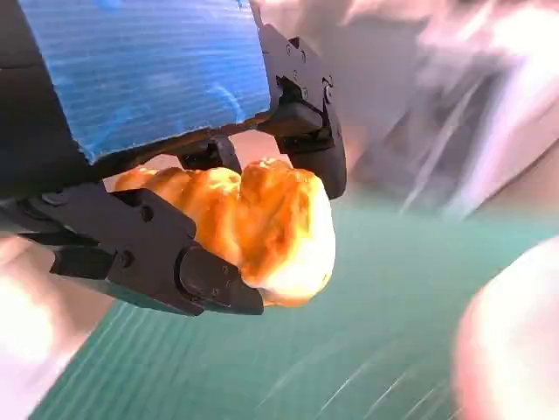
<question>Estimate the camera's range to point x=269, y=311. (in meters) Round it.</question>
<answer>About 0.27 meters.</answer>
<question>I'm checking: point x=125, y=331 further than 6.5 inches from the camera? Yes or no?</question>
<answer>Yes.</answer>
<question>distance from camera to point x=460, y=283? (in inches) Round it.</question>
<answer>About 12 inches.</answer>
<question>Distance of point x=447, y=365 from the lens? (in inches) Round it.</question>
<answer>About 9 inches.</answer>
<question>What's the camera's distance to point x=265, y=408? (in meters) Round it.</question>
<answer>About 0.21 meters.</answer>
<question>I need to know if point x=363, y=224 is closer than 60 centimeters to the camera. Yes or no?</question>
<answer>Yes.</answer>
